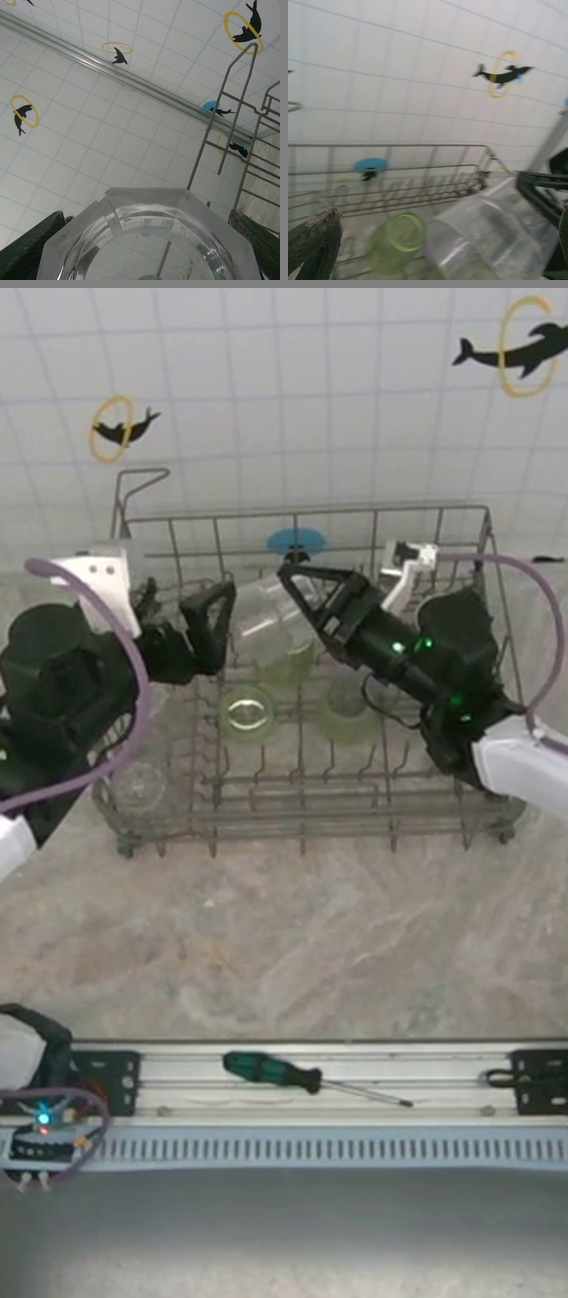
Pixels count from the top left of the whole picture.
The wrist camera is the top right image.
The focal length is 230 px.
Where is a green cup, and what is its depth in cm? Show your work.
Position in the image: (399, 239)
Endpoints: (378, 228), (412, 258)
Apparent span = sqrt((412 - 378)^2 + (258 - 228)^2) = 45 px
Actual span ≈ 7.2 cm
Depth = focal length * actual span / apparent span = 230 * 7.2 / 45 = 36.8 cm
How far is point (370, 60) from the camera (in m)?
0.443
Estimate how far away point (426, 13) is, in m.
0.434
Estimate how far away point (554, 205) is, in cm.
16.3
